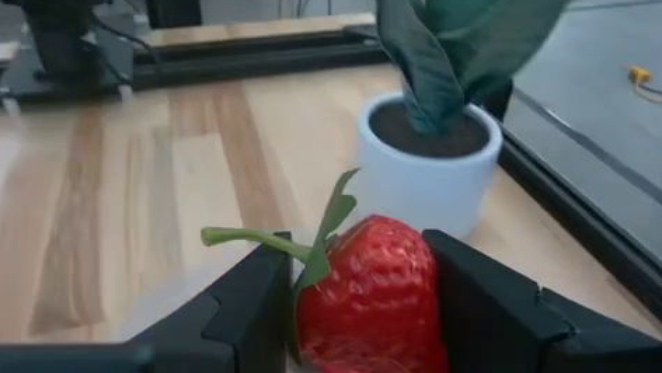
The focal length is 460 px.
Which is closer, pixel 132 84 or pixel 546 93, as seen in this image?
pixel 132 84

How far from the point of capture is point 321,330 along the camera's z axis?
88 millimetres

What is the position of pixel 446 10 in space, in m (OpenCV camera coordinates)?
(0.059, -0.090, 0.232)

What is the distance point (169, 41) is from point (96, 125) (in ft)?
0.63

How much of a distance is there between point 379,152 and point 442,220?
6.3 cm

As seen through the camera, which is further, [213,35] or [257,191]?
[213,35]

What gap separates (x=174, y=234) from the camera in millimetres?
315

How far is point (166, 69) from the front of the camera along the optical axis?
0.48 metres

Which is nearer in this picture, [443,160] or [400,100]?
[443,160]

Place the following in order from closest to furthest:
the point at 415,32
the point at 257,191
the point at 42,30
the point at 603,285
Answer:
1. the point at 415,32
2. the point at 603,285
3. the point at 257,191
4. the point at 42,30

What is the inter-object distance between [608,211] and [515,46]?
0.561ft

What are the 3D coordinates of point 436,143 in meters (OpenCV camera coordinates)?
(0.067, -0.027, 0.292)

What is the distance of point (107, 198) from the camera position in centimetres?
33.9

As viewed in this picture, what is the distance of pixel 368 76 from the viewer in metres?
0.52

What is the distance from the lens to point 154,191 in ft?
1.15

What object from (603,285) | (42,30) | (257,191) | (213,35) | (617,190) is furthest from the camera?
(617,190)

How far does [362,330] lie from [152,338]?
4.1cm

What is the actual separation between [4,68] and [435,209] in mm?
456

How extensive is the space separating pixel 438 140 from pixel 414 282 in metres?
0.22

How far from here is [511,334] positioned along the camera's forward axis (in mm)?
67

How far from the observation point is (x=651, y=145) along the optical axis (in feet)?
6.83

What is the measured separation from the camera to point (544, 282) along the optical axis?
30.0 cm

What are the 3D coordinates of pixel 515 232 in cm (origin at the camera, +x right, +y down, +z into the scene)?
(13.4, 3.3, 33.6)
